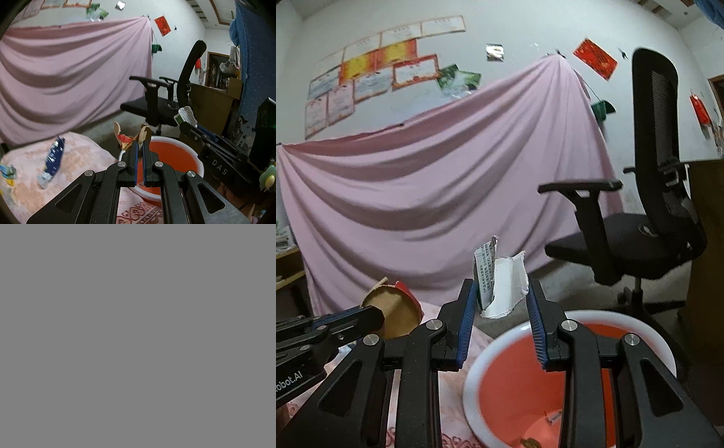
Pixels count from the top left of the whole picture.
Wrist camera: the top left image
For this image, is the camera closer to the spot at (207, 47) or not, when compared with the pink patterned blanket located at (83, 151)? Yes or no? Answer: no
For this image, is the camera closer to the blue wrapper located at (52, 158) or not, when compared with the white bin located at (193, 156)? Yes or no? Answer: yes
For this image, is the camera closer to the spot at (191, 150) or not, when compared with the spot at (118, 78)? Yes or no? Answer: yes
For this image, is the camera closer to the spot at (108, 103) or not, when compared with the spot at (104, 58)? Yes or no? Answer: no
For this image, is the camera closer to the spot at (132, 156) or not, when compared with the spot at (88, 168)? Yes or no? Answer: yes
